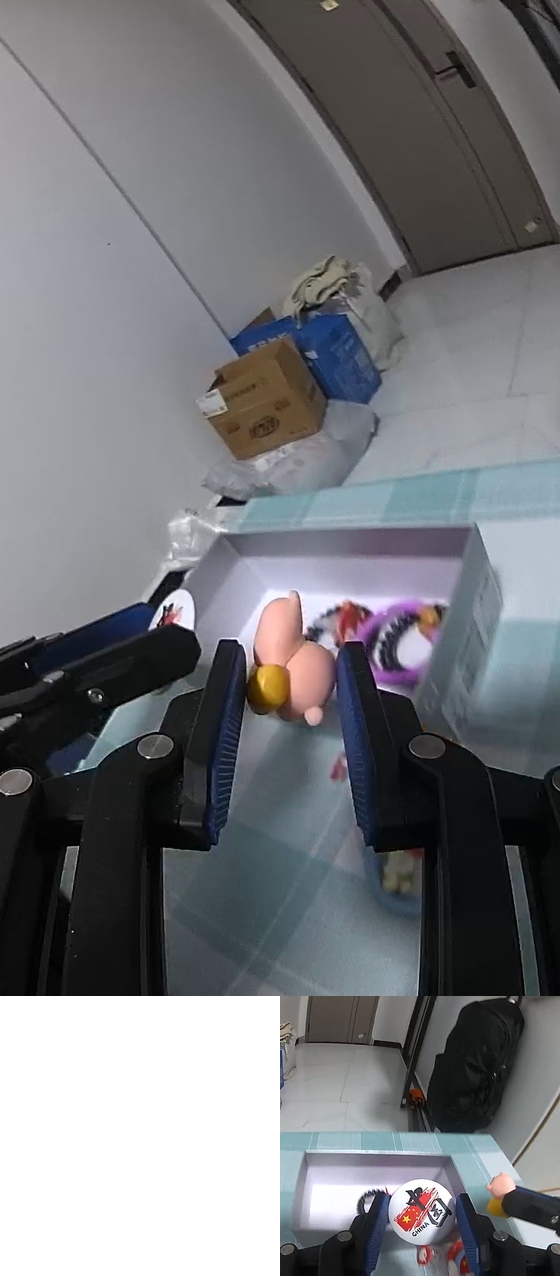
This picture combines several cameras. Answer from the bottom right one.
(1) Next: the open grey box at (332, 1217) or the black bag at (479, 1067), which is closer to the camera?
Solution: open grey box
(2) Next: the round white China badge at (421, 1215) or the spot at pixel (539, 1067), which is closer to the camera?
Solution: round white China badge at (421, 1215)
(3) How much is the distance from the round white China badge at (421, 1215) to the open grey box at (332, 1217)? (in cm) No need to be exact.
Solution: 15
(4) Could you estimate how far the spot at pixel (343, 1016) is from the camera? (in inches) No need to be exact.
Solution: 74
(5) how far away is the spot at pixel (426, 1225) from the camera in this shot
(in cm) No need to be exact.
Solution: 11
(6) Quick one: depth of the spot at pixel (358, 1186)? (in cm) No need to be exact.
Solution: 24
